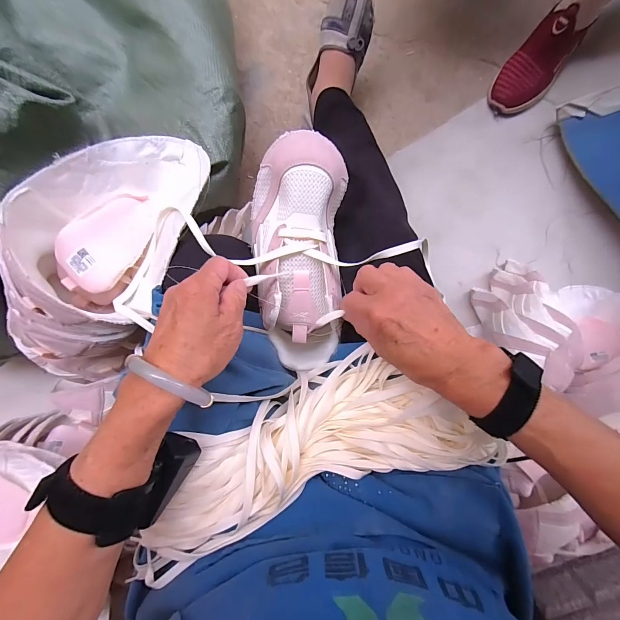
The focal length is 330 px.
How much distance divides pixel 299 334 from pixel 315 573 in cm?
20.2

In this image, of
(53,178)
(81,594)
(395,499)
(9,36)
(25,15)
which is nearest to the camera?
(81,594)

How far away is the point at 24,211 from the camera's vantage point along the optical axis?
32.4cm

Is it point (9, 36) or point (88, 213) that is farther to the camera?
point (9, 36)

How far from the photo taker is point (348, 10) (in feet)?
1.663

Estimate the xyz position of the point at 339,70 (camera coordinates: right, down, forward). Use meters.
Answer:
(0.049, -0.394, 0.537)

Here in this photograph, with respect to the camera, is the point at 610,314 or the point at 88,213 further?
the point at 610,314

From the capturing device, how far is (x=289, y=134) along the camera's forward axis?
30.2 centimetres

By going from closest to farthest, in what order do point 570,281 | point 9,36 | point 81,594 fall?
point 81,594 < point 9,36 < point 570,281

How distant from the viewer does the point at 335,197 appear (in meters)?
0.337

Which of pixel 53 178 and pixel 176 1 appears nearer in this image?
pixel 53 178

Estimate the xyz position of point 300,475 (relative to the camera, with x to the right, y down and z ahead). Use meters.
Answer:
(-0.009, 0.151, 0.298)

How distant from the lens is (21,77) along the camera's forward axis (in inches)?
17.80

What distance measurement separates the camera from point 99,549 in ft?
0.673

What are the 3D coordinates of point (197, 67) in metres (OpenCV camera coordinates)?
(-0.169, -0.366, 0.492)

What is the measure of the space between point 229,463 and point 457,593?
0.200 meters

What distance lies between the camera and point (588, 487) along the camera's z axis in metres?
0.214

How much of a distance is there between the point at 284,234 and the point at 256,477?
227 mm

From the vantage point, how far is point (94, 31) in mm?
541

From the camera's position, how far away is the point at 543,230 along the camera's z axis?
0.662m

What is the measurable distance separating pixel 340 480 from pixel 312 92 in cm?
61.8

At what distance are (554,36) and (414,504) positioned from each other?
0.795 meters

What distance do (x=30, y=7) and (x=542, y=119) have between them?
35.90 inches
